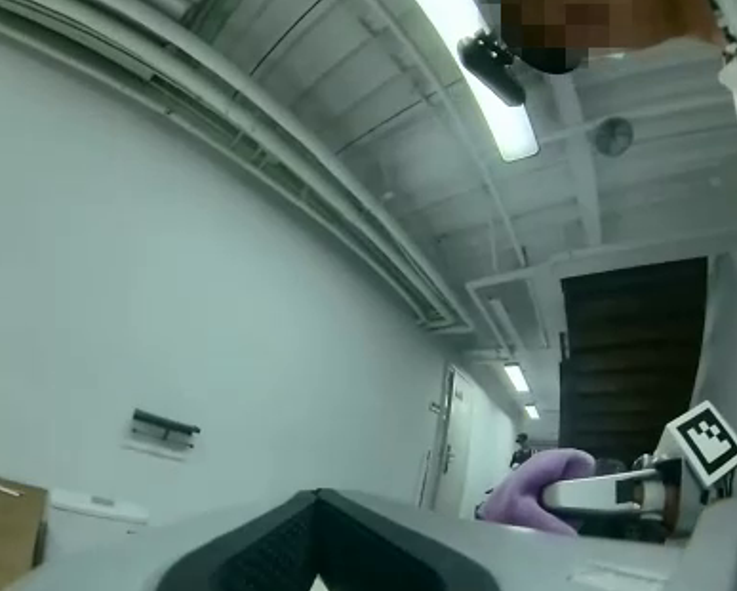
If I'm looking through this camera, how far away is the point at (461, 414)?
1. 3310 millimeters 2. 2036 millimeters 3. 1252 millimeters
1
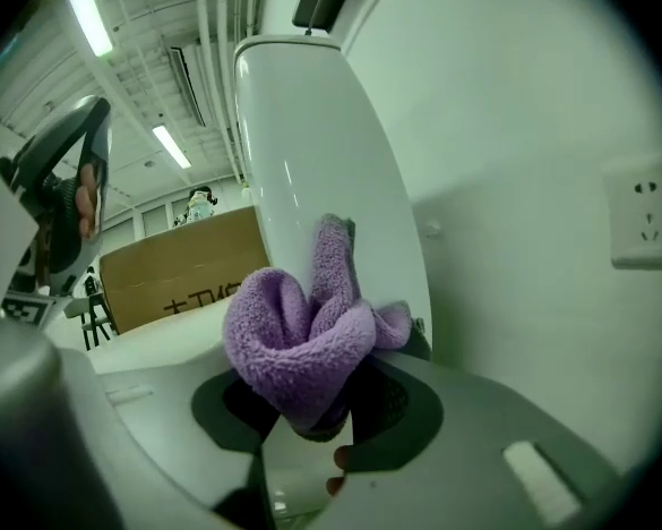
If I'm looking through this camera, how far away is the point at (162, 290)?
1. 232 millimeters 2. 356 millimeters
2
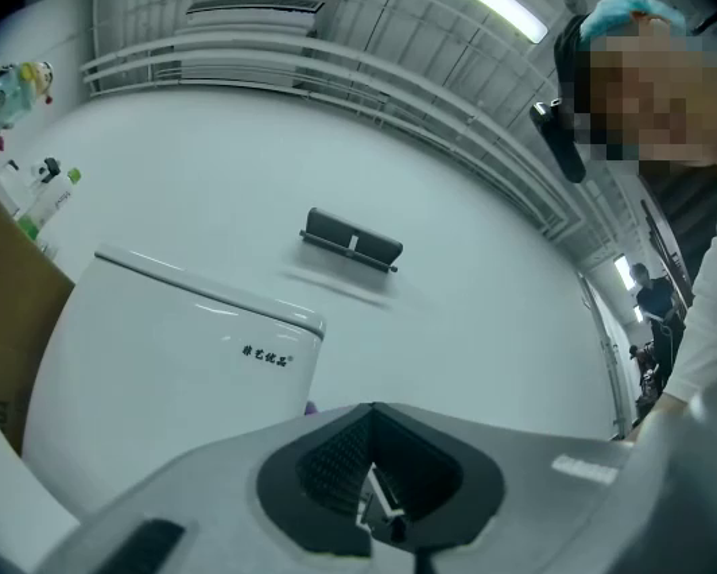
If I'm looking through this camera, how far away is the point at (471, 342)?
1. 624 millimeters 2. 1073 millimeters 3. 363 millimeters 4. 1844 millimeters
1
